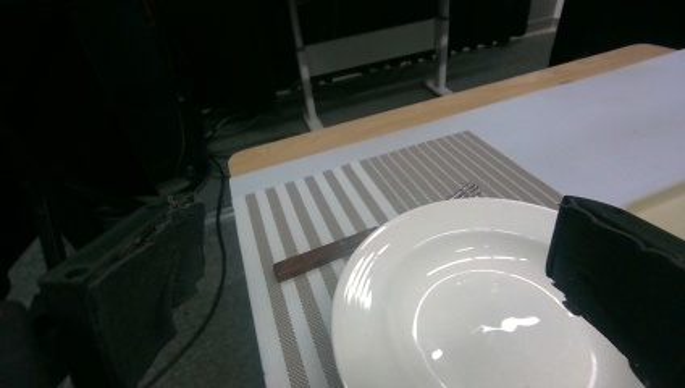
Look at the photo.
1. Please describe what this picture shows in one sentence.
A white plate and a fork with a brown handle rest on a striped placemat at the corner of a table, with dark gripper jaws visible on either side.
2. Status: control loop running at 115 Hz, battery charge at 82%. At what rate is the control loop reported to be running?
115 Hz
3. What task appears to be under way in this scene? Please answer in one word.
Table-setting
4. Give the range difference of the fork seen at (323, 253) relative to the plate seen at (475, 298).
~0.056 metres
